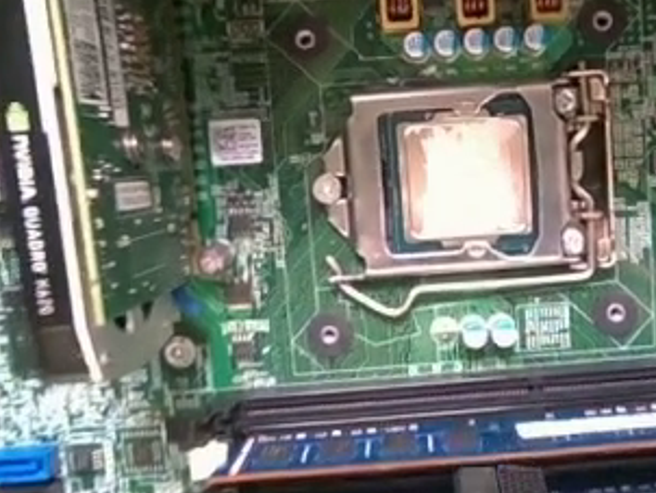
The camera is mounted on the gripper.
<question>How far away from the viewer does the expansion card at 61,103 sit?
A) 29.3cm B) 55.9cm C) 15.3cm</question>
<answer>C</answer>
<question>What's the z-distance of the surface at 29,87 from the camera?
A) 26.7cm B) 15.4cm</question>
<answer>B</answer>
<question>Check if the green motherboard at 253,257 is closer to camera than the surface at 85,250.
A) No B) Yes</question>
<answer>A</answer>
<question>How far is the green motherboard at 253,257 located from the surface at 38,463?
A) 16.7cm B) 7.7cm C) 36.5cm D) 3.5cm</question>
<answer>B</answer>
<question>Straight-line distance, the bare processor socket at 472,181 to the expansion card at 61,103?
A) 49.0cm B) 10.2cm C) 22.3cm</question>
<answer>B</answer>
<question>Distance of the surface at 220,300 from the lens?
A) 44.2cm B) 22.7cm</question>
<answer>B</answer>
